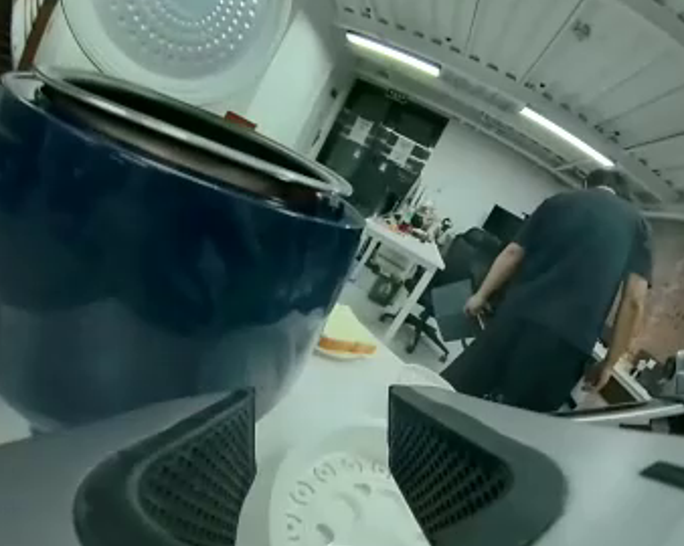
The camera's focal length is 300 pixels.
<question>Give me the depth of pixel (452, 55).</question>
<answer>Somewhere near 293.9cm.</answer>
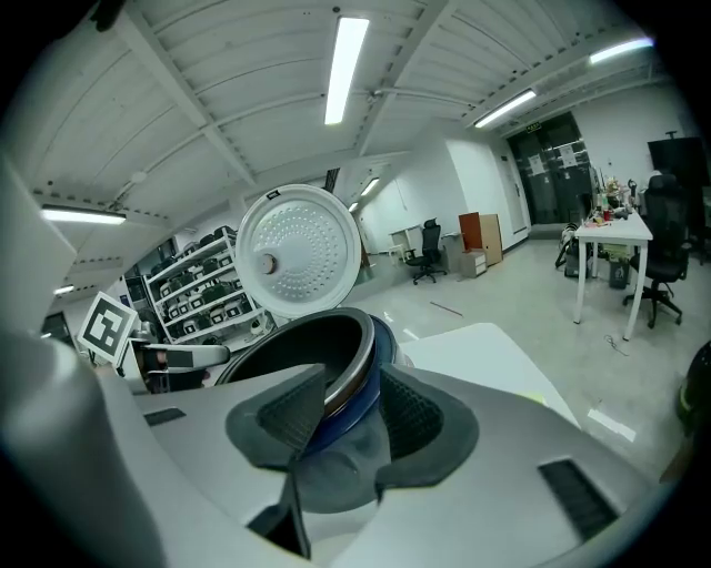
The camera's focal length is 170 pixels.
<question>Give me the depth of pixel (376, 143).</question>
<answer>Somewhere near 265.7cm.</answer>
